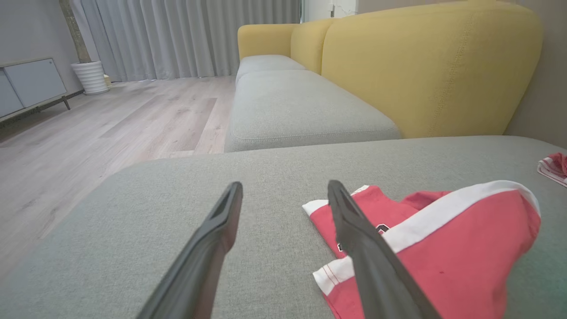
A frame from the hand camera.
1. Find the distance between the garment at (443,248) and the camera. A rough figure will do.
Approximately 19 centimeters.
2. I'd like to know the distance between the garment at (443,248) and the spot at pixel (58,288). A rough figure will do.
Approximately 40 centimeters.
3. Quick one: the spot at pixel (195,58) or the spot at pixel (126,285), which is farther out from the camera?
The spot at pixel (195,58).
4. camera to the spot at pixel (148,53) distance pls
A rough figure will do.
Approximately 323 centimeters.
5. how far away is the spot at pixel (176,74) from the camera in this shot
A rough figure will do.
Approximately 342 centimeters.
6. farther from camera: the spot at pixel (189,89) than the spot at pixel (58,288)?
Yes.
